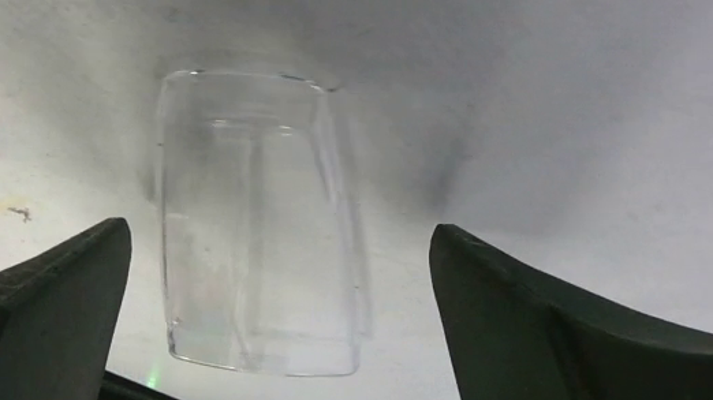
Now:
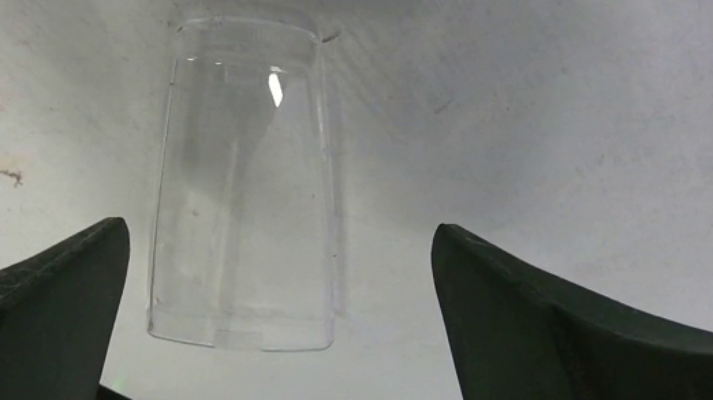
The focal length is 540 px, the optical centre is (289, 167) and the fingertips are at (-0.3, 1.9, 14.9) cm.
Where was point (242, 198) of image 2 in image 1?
[255, 235]
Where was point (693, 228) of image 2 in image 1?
out of view
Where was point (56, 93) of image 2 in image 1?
[50, 140]
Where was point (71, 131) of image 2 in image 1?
[71, 175]
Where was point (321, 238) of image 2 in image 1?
[341, 272]
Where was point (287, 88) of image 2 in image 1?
[292, 135]
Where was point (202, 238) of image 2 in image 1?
[218, 269]
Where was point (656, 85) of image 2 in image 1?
out of view
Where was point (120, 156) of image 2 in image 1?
[124, 198]
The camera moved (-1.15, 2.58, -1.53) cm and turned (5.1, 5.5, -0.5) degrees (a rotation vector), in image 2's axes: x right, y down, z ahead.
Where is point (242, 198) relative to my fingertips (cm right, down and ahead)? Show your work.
In image 1: (255, 235)
Lens distortion: small
Without the rotation = (255, 235) rotated by (-5.1, -5.5, 0.5) degrees = (201, 285)
Shift in y = 285 - 198 = 87 px
Pixels from centre = 285 - 167 = 118 px
Depth = (focal length * move down - pixels from centre * move ahead) / shift = (540 * 2.58 - 118 * (-1.53)) / 87 = (1393.2 - (-180.54)) / 87 = 1573.74 / 87 = 18.1 cm
Right of the camera = (x - centre x) * depth / focal length = (242 - 289) * 18.1 / 540 = -1.6 cm
Down from the camera = (y - centre y) * depth / focal length = (198 - 167) * 18.1 / 540 = 1.0 cm
From the fingertips = (right, down, depth) - fingertips = (-1.6, 1.0, 18.1) - (-0.3, 1.9, 14.9) = (-1.3, -0.9, 3.2) cm
Between the fingers? no
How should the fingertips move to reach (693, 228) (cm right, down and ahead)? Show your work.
In image 1: out of view, so can't triangulate
Depth: about 18.2 cm
Right of the camera: about 13.8 cm
Down from the camera: about 2.1 cm
From the fingertips = (right, down, depth) - fingertips = (13.8, 2.1, 18.2) - (-0.3, 1.9, 14.9) = (14.1, 0.2, 3.3) cm
Between the fingers? no
